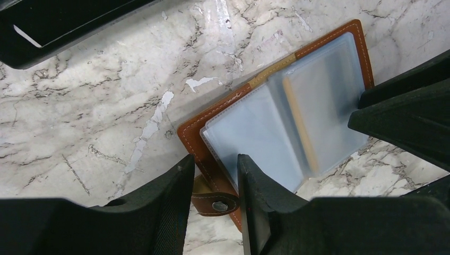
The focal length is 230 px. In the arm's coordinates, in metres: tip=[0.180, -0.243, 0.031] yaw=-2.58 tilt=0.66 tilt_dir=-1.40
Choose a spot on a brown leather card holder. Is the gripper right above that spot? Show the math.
Brown leather card holder: at (214, 198)
Where the gripper would land: (215, 158)
Error right in the image ≈ -0.003 m
Error up in the image ≈ -0.025 m
Image right, in the arm's axes = (cos(yaw), sin(yaw)) = (cos(-2.58), sin(-2.58)) = (-0.846, -0.533)
Image up, in the arm's axes = (-sin(yaw), cos(yaw)) = (0.533, -0.846)
Move = error right × image right + error up × image up = -0.003 × (-0.846, -0.533) + (-0.025) × (0.533, -0.846) = (-0.011, 0.023) m
Goal = tip + move = (0.180, -0.243) + (-0.011, 0.023) = (0.169, -0.220) m
Length of the move = √((-0.011)² + 0.023²) = 0.025 m
Lined up (within 0.02 m)? 0.025 ≥ 0.02, so no
